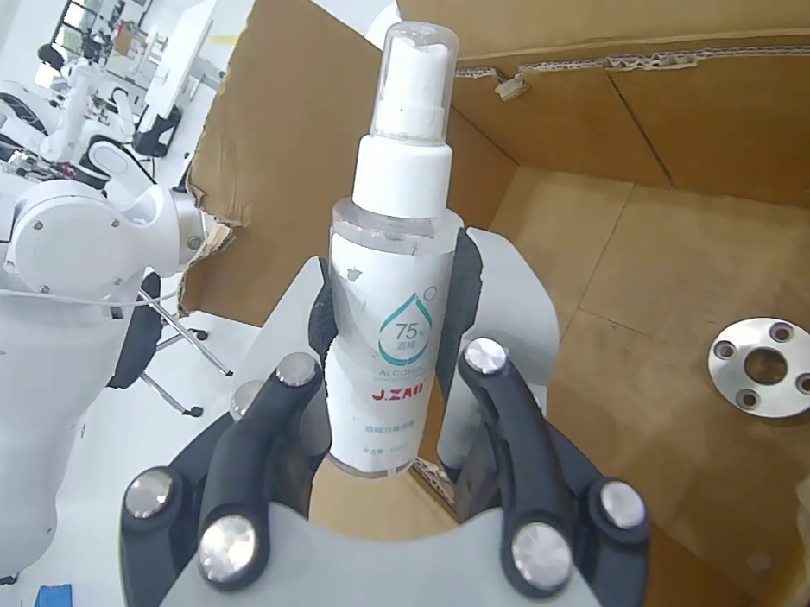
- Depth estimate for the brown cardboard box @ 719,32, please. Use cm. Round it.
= 15
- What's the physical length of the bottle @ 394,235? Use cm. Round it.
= 13
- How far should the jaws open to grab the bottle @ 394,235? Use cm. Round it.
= 3
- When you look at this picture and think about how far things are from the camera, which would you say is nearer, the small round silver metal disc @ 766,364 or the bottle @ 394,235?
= bottle
